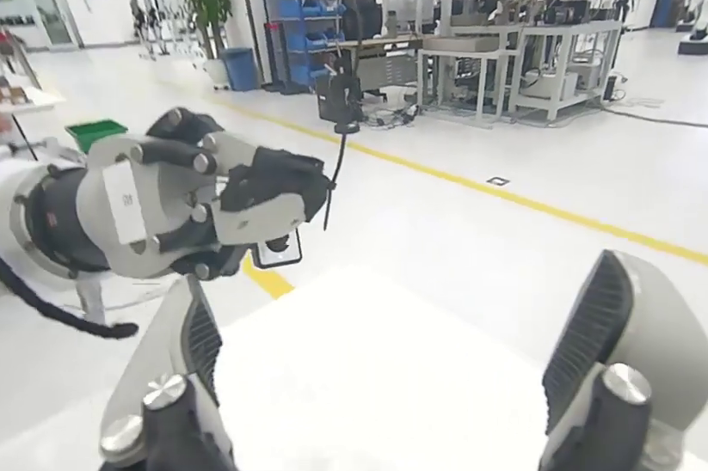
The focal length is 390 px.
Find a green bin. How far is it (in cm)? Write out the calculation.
Location: (87, 129)
Edges: (75, 140), (113, 121)
Size in pixels = √((113 − 75)² + (140 − 121)²) = 42 px
Real size ≈ 22.9 cm
Distance = focal length × real size ÷ size in pixels = 390 × 22.9 ÷ 42 = 212.6 cm
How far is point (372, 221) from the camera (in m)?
2.229
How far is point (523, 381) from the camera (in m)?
0.442
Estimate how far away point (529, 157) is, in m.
2.985
